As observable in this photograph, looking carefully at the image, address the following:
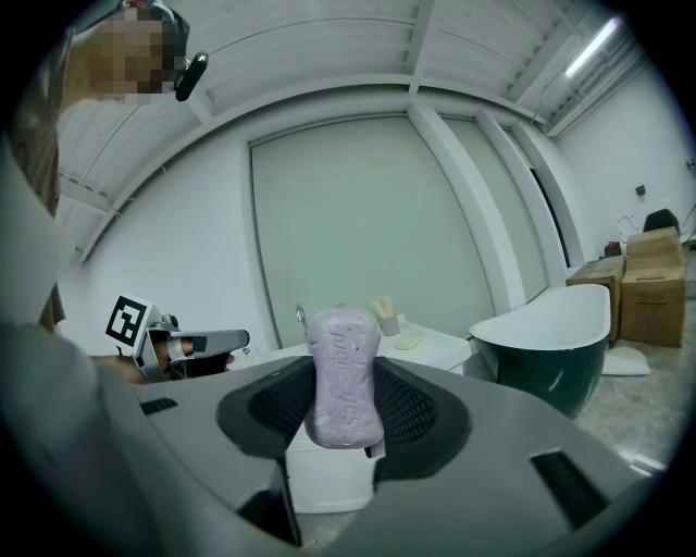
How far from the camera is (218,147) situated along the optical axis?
1.03 meters

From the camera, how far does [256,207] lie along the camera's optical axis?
44.14 inches

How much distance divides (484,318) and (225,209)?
2072 millimetres

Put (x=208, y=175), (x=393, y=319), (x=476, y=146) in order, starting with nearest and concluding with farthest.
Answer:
(x=393, y=319) → (x=208, y=175) → (x=476, y=146)

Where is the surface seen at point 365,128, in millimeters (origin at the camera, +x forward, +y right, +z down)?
(1253, 163, -1408)

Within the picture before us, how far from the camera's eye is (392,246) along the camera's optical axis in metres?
1.10

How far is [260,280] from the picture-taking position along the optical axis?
1.00 metres

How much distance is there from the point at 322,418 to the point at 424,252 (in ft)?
3.88

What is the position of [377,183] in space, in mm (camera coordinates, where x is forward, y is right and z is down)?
(1164, 225, -722)

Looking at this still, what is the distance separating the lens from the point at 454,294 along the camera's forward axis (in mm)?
1065

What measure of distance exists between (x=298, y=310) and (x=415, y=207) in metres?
1.09

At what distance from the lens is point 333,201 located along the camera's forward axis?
3.720 ft

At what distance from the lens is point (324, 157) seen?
1.19 metres

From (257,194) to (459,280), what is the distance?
169.5 centimetres

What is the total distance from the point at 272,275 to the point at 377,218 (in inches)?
32.94

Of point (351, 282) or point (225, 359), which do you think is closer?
point (225, 359)

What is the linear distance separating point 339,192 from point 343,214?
198mm

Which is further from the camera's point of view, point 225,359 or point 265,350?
point 265,350

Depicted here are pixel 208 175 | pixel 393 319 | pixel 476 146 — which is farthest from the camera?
pixel 476 146

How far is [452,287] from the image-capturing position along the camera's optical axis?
1.07 m

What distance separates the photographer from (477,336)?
30.28 inches

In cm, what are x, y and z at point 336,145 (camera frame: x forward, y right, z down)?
(121.4, -10.7, -115.0)
